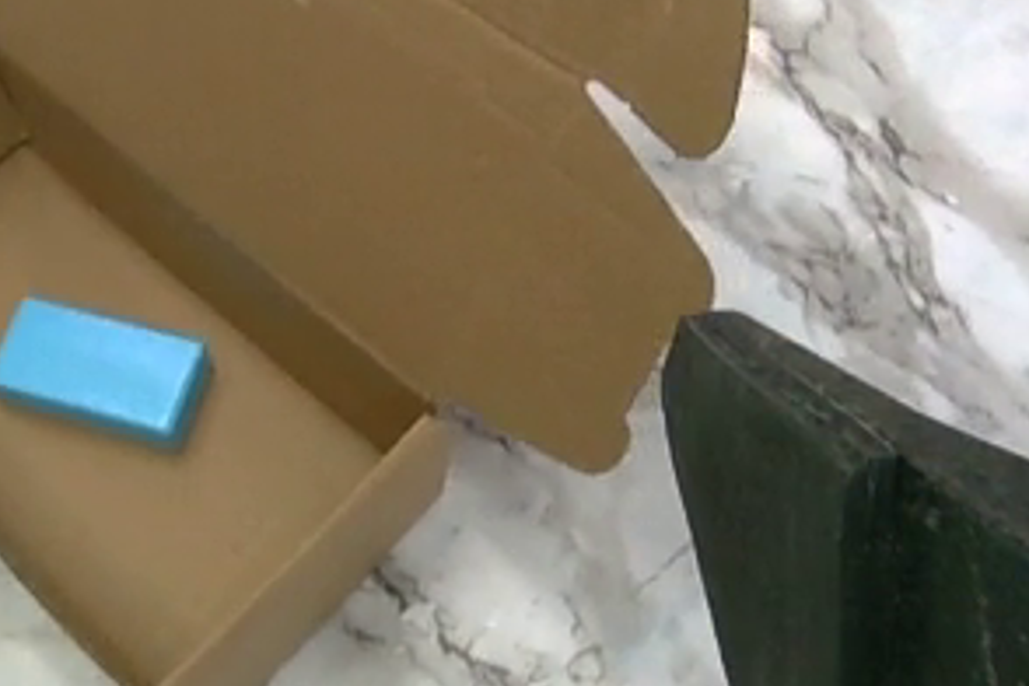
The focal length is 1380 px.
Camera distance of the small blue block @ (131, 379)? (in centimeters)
approx. 38.1 centimeters

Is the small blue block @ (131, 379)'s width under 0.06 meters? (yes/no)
yes

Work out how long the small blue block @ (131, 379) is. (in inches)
approx. 2.3 inches

